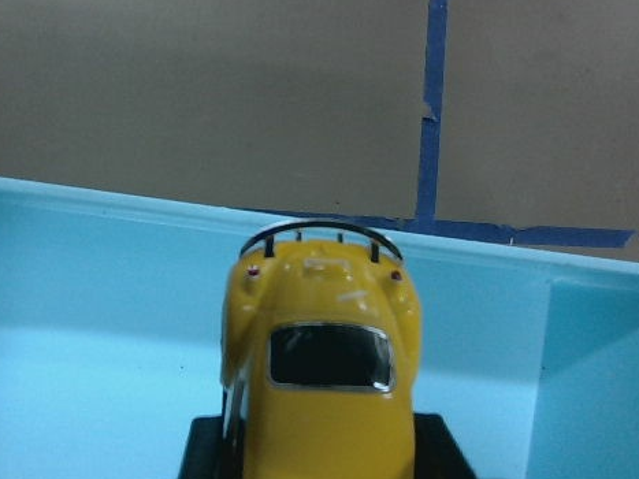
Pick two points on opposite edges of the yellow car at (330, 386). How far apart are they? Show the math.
Actual size ≈ 4.5 cm
Opposite edges: (223, 385), (410, 387)
Apparent size = √((410 − 223)² + (387 − 385)²) = 187 px
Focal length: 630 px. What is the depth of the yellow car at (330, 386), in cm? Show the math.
Distance = focal length × actual size ÷ apparent size = 630 × 4.5 ÷ 187 = 15.2 cm
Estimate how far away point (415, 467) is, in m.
0.145
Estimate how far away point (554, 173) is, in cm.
33.1
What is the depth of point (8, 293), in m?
0.306
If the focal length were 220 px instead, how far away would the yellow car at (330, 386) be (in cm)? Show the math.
Distance = focal length × actual size ÷ apparent size = 220 × 4.5 ÷ 187 = 5.3 cm
